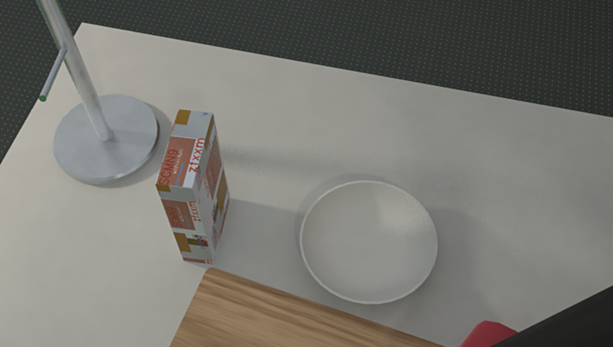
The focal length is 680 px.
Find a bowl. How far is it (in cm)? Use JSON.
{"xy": [369, 242], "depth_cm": 81.5}
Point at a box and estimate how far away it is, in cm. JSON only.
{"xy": [194, 186], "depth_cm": 66.5}
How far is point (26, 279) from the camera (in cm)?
79.7
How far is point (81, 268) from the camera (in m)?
0.80
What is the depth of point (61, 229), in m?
0.83
